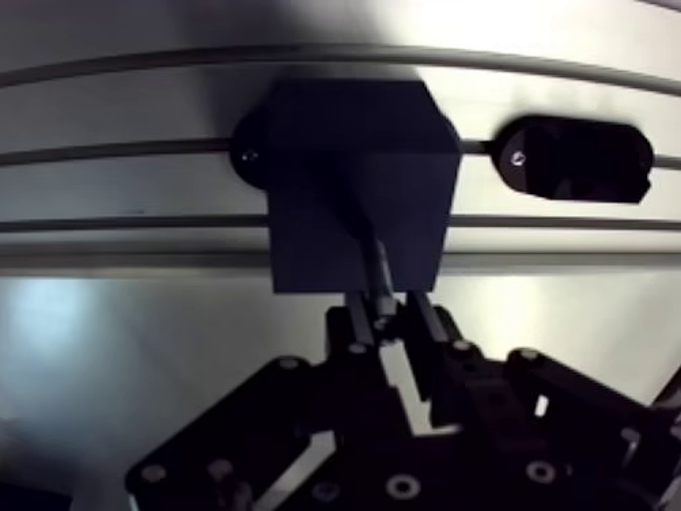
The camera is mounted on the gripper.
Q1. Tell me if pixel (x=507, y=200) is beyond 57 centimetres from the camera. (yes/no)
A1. no

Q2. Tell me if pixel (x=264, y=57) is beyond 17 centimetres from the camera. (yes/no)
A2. yes

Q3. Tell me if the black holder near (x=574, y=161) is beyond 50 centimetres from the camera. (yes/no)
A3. no

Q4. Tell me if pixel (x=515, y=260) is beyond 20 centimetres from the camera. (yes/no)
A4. yes

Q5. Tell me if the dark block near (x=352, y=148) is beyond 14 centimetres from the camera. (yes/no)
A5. yes

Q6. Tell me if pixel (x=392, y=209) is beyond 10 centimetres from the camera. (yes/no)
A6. yes

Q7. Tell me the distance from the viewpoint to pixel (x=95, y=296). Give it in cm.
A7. 31.6 centimetres

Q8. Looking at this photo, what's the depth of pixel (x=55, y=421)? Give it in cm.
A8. 42.5 centimetres

